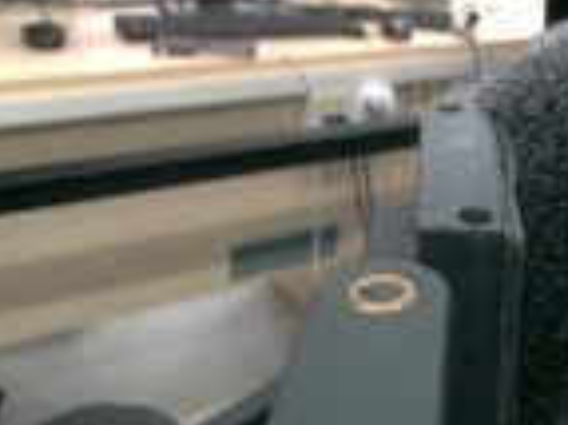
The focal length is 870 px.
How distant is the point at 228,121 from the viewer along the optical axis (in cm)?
139.3

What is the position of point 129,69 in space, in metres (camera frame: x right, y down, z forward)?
(-0.227, -0.218, 1.348)

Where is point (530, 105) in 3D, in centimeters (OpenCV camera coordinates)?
(3.1, -1.3, 10.5)

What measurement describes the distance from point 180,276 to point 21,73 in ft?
1.424

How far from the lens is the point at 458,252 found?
0.262 ft

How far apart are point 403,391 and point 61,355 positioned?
199.7 cm

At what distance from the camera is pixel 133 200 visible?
4.732ft

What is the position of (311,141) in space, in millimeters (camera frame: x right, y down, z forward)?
(39, -93, 1128)

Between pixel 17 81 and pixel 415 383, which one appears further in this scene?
pixel 17 81

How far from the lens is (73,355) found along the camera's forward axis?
1.994 meters

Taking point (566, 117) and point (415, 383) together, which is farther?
point (566, 117)

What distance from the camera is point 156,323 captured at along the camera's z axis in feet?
6.885

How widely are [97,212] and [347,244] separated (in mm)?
480

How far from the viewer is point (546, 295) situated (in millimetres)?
103

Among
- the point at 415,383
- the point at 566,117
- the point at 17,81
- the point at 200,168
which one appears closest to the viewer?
the point at 415,383

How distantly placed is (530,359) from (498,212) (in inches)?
1.23

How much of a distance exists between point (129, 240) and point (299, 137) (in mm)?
447

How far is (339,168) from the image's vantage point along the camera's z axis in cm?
160.1

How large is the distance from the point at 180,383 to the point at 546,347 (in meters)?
1.826

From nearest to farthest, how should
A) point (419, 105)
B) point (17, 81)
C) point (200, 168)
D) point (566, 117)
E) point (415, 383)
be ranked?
point (415, 383) < point (566, 117) < point (200, 168) < point (17, 81) < point (419, 105)

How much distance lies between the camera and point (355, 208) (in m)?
1.648

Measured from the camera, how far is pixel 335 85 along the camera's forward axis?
4.751 feet
